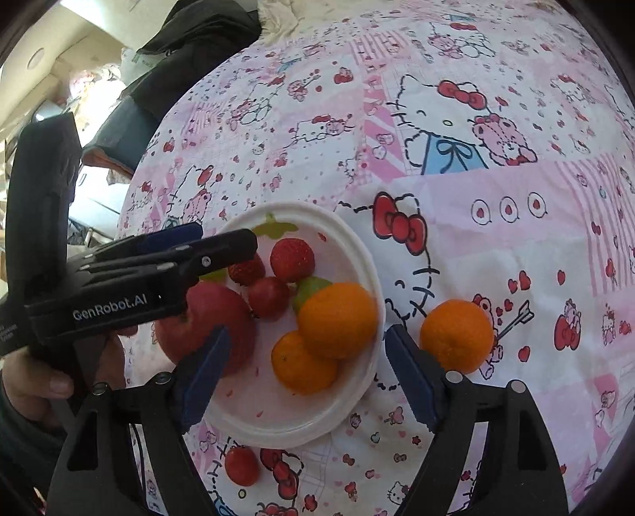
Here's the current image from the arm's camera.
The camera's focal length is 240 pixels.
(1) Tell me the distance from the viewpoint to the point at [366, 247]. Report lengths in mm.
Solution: 166
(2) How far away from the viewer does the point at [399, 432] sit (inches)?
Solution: 4.5
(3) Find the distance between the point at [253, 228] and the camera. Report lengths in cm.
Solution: 21.9
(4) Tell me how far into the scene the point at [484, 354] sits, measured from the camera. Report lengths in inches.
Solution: 3.7
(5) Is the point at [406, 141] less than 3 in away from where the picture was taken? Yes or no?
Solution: no
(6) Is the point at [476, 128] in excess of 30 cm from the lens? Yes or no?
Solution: no
